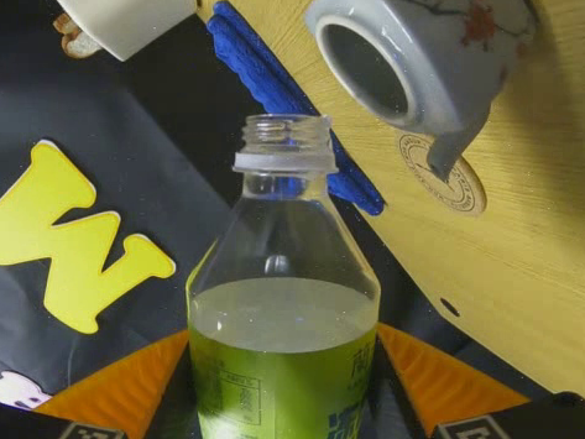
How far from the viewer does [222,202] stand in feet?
2.05

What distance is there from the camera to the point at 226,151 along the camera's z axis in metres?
0.60

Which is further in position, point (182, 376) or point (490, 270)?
point (490, 270)

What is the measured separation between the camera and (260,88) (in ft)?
1.45

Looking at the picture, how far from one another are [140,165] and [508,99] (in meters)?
0.55

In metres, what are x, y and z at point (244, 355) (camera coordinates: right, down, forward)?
(-0.012, 0.041, 0.097)

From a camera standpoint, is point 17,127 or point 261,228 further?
point 17,127

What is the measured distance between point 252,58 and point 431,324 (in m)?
0.76

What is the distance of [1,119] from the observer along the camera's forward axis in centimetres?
50.5

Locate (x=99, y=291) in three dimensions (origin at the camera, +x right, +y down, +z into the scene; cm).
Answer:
(-34.6, 15.8, 65.1)

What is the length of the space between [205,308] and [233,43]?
0.36 meters

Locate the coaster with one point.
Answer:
(443, 174)

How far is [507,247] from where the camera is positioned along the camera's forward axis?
0.26 m

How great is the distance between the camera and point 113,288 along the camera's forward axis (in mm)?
653

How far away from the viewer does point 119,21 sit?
0.36 m

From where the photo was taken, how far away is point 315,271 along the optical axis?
4.02 inches

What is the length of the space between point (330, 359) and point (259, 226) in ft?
0.15

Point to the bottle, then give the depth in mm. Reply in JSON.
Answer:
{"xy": [283, 334], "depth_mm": 97}

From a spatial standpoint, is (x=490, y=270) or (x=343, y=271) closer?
(x=343, y=271)

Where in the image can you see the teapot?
[411,34]
